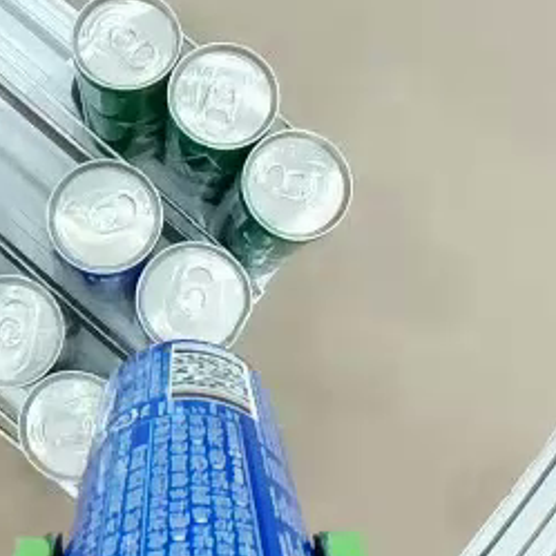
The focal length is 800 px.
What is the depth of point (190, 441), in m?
0.153
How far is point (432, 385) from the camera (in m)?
0.507
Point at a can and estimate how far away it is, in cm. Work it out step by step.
Pixel: (193, 293)
Edge pixels: (137, 288), (250, 296)
Span in the image = √((250 - 137)² + (296 - 288)²) = 113 px
True span ≈ 5.0 cm
Depth = focal length · true span / span in the image = 800 · 5.0 / 113 = 35.4 cm
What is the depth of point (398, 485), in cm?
50.2
